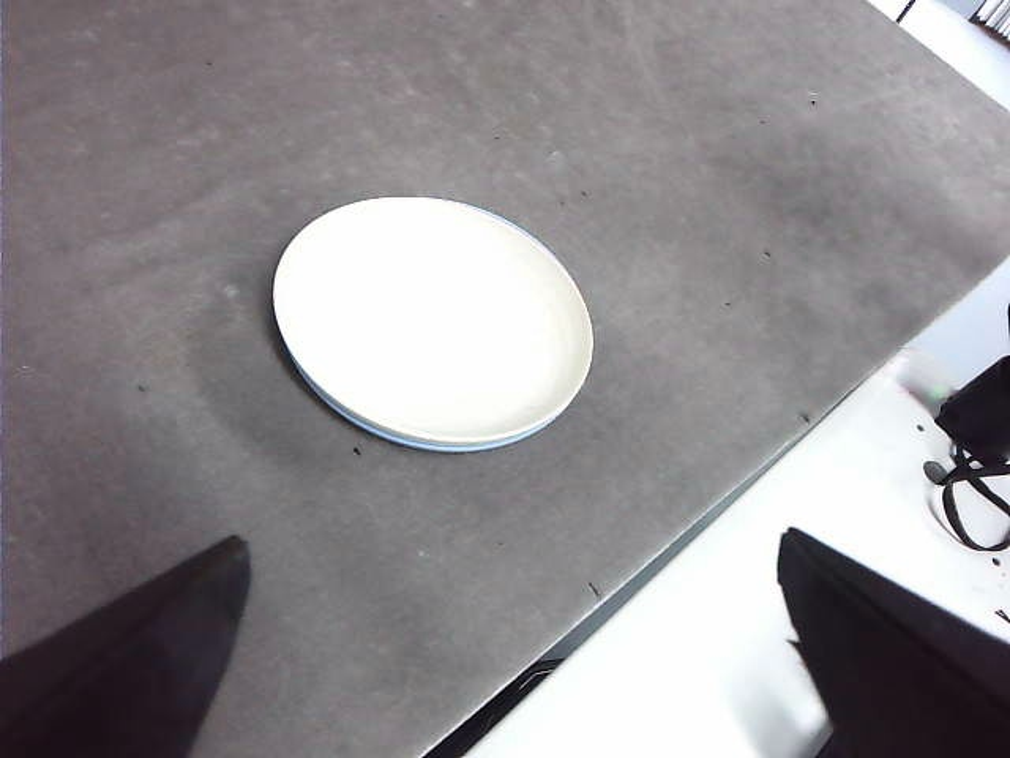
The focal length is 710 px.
<question>What's the white plate's width in inches? Leave out the unit.</question>
<answer>8.0</answer>
